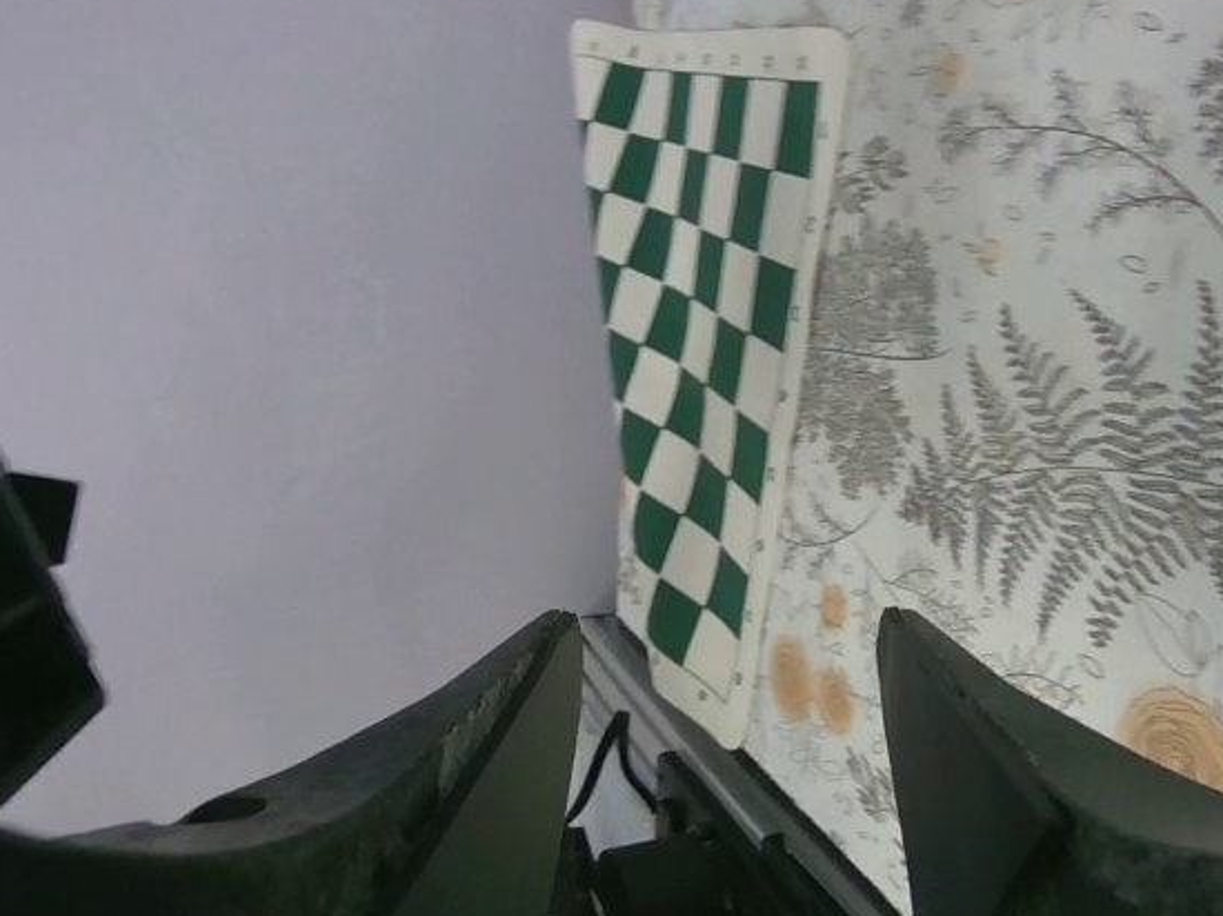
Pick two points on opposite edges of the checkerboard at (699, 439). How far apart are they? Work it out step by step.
Physical size ≈ 35.1 cm
Edge pixels: (692, 713), (711, 33)
Size in pixels = sqrt((711 - 692)^2 + (713 - 33)^2) = 680 px
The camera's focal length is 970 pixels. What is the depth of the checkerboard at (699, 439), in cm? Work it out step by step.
Distance = focal length * physical size / size in pixels = 970 * 35.1 / 680 = 50.1 cm
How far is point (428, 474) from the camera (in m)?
0.693
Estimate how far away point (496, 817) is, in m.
0.097
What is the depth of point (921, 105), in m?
0.327
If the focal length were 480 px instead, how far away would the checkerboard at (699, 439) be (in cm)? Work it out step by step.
Distance = focal length * physical size / size in pixels = 480 * 35.1 / 680 = 24.8 cm
